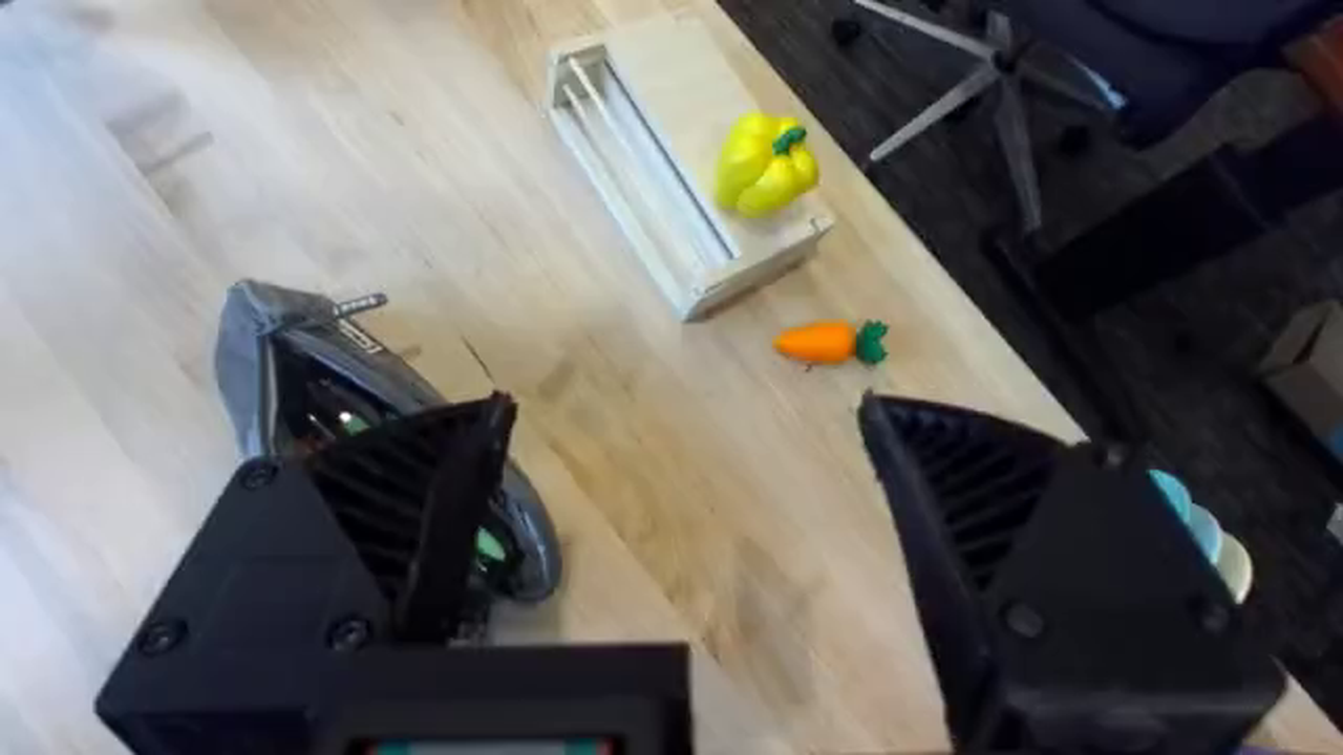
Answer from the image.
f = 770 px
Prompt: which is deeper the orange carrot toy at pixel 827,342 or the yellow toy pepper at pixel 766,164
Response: the orange carrot toy

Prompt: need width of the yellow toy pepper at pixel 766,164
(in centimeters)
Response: approximately 5.7 cm

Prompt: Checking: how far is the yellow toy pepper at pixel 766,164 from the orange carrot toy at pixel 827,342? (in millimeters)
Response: approximately 132 mm

